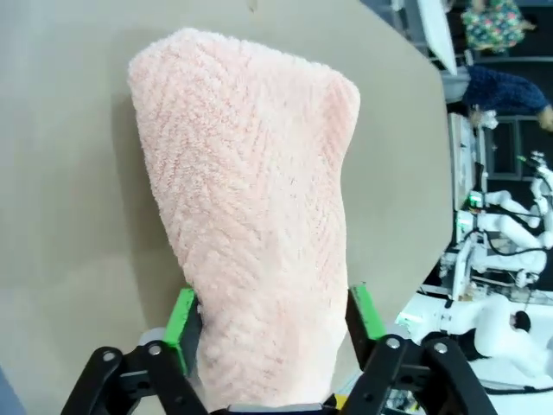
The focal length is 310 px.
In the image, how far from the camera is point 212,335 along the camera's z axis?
0.465ft

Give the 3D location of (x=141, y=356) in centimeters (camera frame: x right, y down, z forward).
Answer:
(-4.7, 5.1, 9.5)

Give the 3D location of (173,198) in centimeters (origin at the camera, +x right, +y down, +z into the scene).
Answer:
(-4.8, -0.7, 14.2)

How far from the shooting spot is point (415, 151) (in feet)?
2.057

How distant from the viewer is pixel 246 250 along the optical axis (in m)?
0.143

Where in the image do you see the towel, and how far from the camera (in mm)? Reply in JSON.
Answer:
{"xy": [251, 215], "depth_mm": 143}

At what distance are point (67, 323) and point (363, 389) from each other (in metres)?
0.174

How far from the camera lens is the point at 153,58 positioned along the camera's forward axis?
0.131 m

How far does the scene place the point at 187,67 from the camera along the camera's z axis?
0.432 feet

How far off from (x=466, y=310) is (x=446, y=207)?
0.341 meters

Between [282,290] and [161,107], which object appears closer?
[161,107]

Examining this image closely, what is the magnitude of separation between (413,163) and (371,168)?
0.741 ft

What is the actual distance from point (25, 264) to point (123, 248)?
0.067 m

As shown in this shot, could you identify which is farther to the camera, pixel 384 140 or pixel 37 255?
pixel 384 140

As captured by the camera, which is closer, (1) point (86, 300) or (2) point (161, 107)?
(2) point (161, 107)

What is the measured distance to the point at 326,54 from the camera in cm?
35.0

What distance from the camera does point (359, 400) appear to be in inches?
3.00

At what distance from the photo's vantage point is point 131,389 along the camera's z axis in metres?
0.089
